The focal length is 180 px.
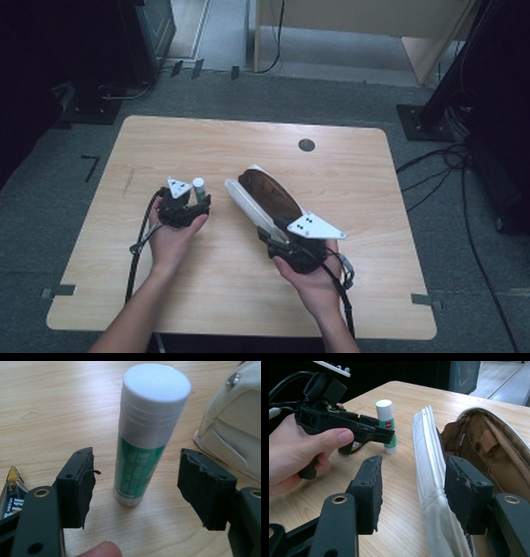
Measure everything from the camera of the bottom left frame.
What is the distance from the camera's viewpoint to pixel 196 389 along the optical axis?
24.1cm

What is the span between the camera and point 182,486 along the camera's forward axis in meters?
0.09

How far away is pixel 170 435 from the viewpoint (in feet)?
0.26

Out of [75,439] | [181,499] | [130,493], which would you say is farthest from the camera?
[75,439]

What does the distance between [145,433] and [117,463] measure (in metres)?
0.03

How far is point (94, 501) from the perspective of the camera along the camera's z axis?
135 millimetres

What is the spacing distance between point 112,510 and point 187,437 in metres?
0.11

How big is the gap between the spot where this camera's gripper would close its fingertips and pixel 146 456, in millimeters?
29

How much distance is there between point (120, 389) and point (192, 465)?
0.572 ft

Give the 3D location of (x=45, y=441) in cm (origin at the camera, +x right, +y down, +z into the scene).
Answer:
(-8.1, -1.7, 16.3)

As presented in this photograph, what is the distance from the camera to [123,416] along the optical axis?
0.07m

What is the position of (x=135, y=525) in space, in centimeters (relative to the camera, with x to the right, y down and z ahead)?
(0.4, 4.8, 12.9)

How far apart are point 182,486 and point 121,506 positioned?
63 mm

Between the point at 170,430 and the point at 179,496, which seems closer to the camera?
the point at 170,430

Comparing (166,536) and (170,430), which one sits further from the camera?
(166,536)

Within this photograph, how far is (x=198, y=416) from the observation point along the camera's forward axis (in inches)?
8.20

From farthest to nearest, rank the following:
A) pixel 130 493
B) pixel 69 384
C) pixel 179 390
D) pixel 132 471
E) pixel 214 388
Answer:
pixel 214 388 > pixel 69 384 > pixel 130 493 > pixel 132 471 > pixel 179 390

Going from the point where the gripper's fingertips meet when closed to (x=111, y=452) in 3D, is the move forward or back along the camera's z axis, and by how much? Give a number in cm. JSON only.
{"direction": "forward", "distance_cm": 5.2}

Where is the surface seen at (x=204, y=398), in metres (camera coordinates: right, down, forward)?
(0.093, -0.077, 0.230)

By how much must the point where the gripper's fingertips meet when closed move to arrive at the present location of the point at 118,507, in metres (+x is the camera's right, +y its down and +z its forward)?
(-0.012, 0.035, 0.023)

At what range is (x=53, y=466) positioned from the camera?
0.486 ft

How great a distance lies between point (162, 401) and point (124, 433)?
0.074 ft

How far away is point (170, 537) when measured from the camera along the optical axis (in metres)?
0.13

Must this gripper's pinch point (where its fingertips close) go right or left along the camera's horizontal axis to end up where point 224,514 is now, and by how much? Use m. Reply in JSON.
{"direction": "right", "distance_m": 0.033}

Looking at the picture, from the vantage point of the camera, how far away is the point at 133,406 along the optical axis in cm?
6.4

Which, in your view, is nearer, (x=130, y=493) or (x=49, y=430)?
(x=130, y=493)

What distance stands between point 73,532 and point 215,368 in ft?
0.98
